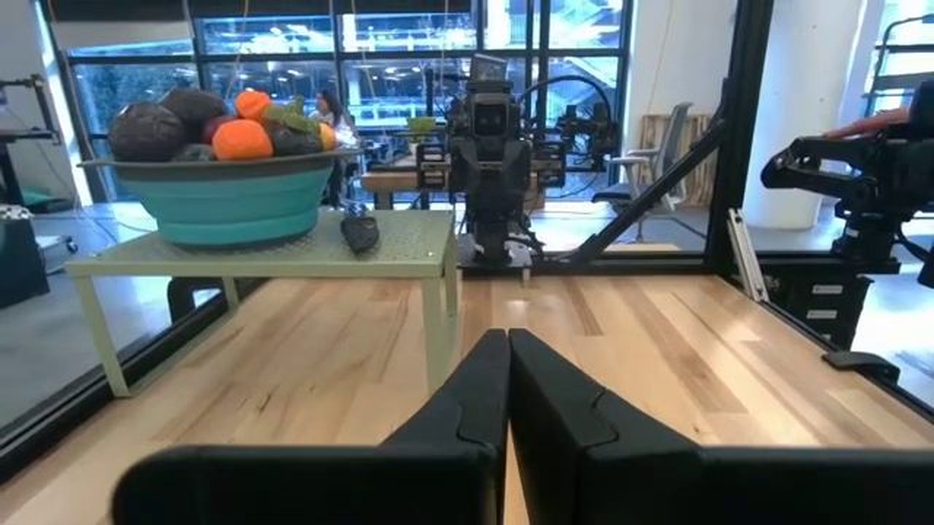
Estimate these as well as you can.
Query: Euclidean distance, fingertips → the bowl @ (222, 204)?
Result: That's about 0.356 m.
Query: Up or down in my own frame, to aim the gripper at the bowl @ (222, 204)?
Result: You'd move down.
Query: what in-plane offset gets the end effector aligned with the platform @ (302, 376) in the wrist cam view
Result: 0.179 m left and 0.210 m down.
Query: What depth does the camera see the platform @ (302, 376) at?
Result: It's roughly 0.474 m from the lens.
